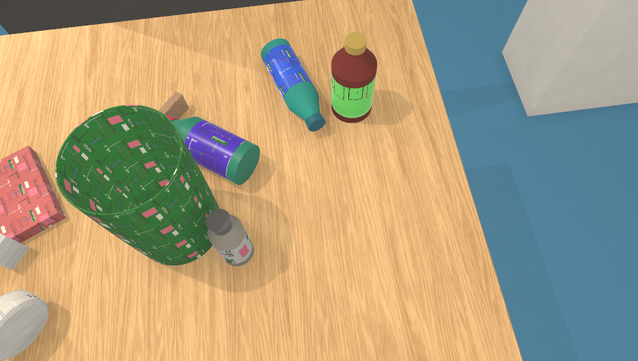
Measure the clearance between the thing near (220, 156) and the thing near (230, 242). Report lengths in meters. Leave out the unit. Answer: 0.07
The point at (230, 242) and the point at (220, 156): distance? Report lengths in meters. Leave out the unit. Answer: 0.15
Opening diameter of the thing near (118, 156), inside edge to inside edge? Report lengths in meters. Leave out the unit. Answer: 0.13
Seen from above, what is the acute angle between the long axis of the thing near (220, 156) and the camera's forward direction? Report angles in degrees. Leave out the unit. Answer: 58
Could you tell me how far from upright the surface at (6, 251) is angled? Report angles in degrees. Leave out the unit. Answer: 0
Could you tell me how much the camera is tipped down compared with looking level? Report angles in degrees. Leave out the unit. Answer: 64
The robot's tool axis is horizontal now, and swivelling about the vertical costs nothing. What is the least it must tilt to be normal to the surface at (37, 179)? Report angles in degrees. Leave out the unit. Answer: 89
